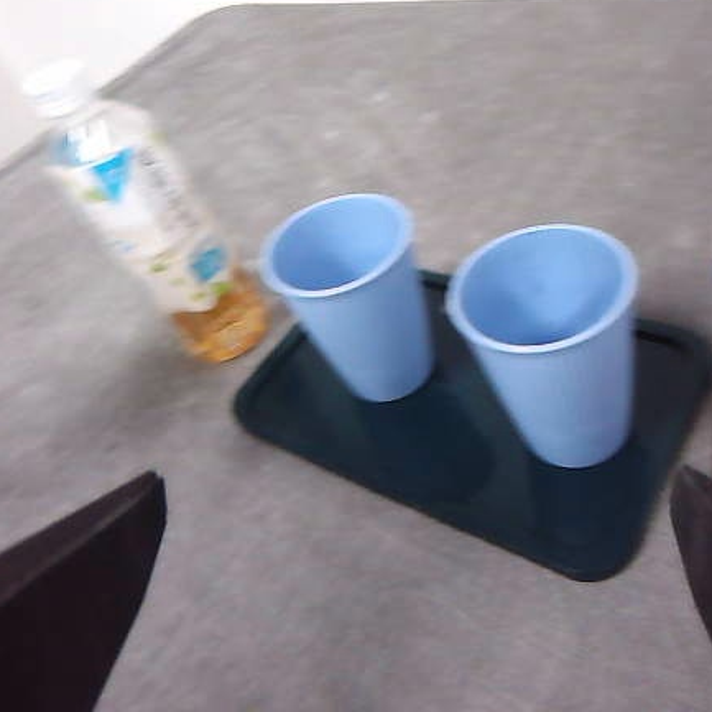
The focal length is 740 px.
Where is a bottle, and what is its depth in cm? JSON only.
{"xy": [114, 165], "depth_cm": 39.2}
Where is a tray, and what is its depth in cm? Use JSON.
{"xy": [439, 449], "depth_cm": 40.4}
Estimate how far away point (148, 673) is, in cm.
36.3
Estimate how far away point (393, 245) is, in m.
0.410
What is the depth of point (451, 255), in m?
0.518
